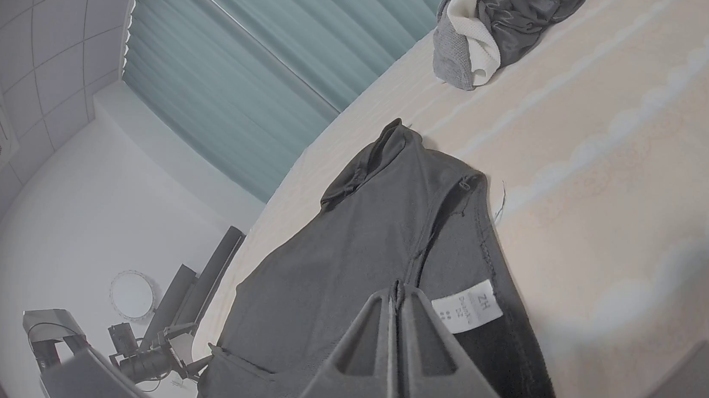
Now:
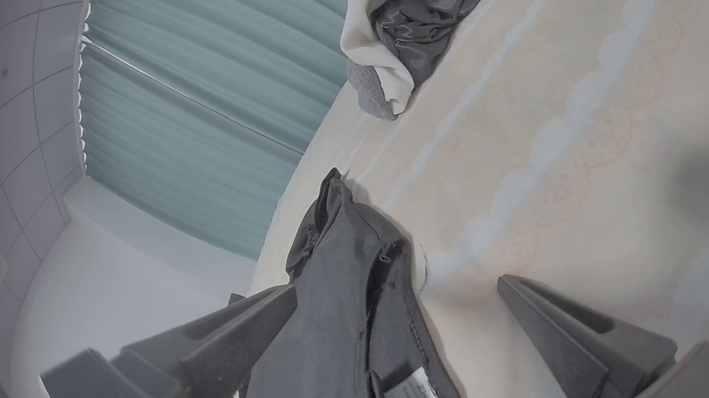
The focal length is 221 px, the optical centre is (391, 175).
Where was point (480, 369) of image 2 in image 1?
[554, 278]
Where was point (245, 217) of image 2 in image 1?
[266, 159]
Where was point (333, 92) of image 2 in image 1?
[387, 63]
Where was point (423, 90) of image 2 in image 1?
[508, 71]
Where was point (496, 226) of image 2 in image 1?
[575, 170]
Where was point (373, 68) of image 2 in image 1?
[466, 39]
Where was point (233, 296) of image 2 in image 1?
[231, 229]
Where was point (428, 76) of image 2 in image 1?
[514, 61]
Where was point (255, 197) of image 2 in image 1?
[282, 143]
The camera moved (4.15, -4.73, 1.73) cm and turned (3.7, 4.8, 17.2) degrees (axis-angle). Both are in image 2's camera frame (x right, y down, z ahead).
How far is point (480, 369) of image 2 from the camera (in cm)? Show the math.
Same point in image 1: (554, 278)
Lens distortion: too large to triangulate
Depth by eye ≈ 6.5 cm
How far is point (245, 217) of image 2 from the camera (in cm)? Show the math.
Same point in image 1: (266, 159)
Lens distortion: too large to triangulate
Depth by eye ≈ 190.8 cm
